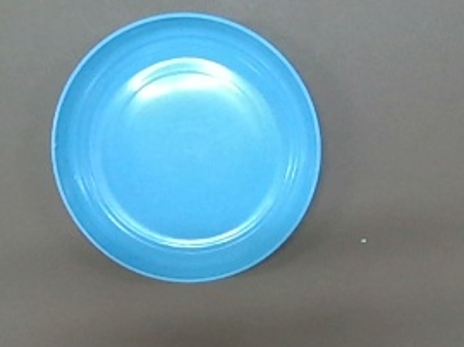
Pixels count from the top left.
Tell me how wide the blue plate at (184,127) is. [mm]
197 mm

